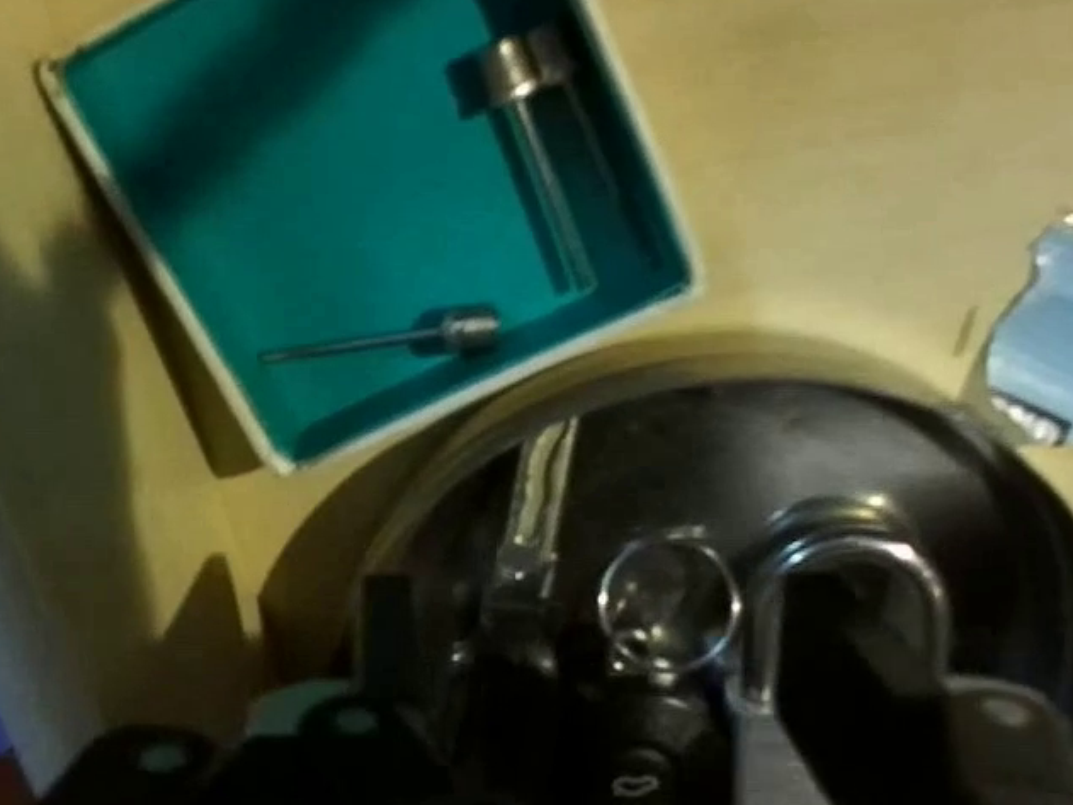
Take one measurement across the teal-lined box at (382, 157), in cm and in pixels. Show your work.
Actual span: about 7.0 cm
Opposite edges: (154, 269), (600, 52)
Span in pixels = sqrt((600 - 154)^2 + (269 - 52)^2) = 496 px
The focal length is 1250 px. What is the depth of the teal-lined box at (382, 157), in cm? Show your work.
Distance from the camera = focal length * actual span / span in pixels = 1250 * 7.0 / 496 = 17.6 cm
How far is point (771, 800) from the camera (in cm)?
22.2
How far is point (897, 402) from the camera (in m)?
0.191
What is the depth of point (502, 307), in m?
0.192
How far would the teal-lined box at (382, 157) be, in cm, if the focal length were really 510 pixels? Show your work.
Distance from the camera = focal length * actual span / span in pixels = 510 * 7.0 / 496 = 7.2 cm
